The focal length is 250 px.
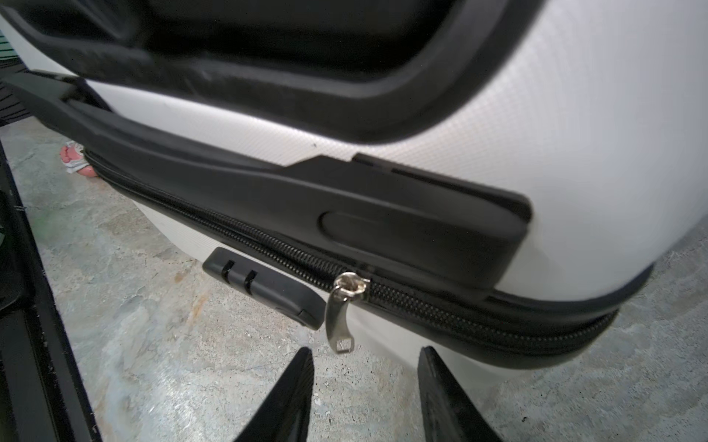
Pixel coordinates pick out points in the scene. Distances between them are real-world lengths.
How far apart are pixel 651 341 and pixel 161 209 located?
0.430 m

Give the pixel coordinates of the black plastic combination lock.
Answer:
[264, 283]

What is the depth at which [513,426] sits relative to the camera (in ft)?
0.672

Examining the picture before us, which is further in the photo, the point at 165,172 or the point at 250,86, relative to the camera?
the point at 165,172

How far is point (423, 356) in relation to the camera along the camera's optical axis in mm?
84

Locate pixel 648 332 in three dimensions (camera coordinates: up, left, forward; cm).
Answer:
(-10.7, -29.4, 25.1)

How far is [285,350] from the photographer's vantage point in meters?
0.229

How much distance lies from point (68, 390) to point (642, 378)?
50.5 cm

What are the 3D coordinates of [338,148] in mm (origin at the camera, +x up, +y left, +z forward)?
(18, 5, 65)

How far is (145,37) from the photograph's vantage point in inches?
2.71

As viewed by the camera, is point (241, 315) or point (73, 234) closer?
point (241, 315)

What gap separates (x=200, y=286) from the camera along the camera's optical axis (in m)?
0.258

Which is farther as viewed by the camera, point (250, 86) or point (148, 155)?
point (148, 155)

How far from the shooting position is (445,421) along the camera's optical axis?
0.061 metres

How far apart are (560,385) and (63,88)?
371 millimetres

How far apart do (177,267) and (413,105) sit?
309mm

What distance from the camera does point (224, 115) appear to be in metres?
0.074

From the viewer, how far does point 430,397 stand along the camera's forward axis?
73mm
